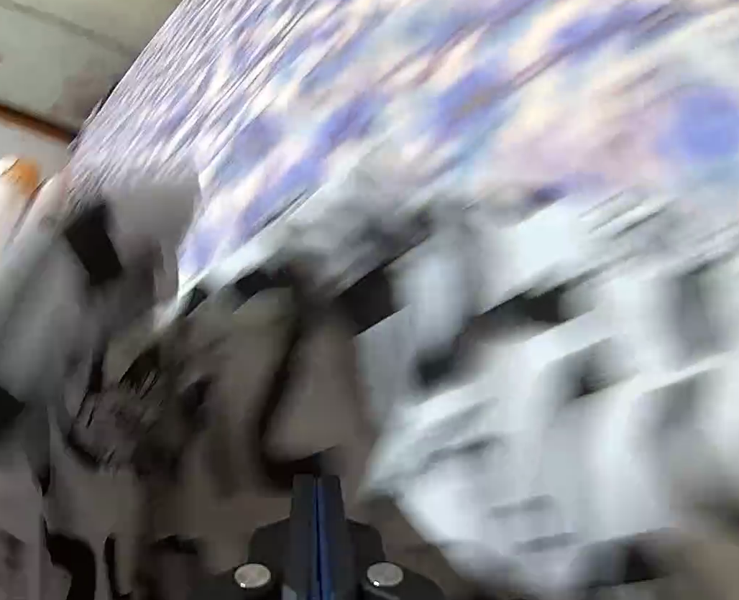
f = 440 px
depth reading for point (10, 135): 1.67 m.
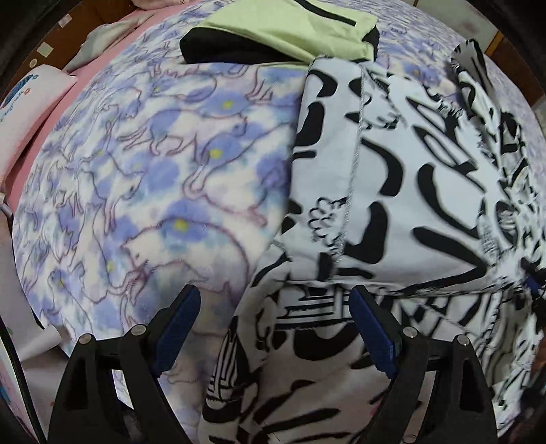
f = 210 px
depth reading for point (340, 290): 0.14 m.
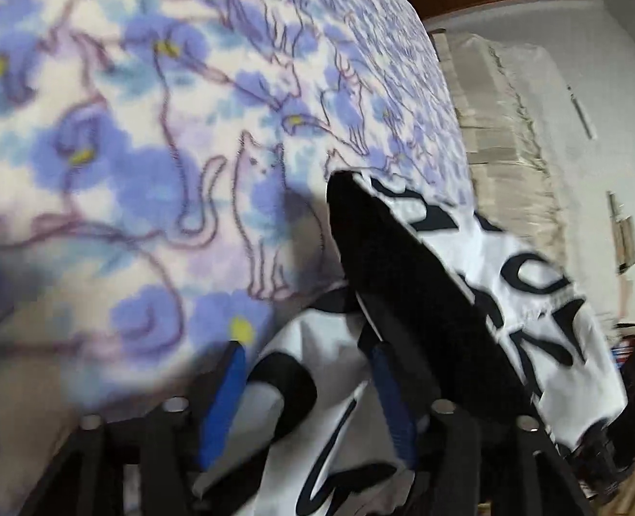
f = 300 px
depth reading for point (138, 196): 0.10 m.
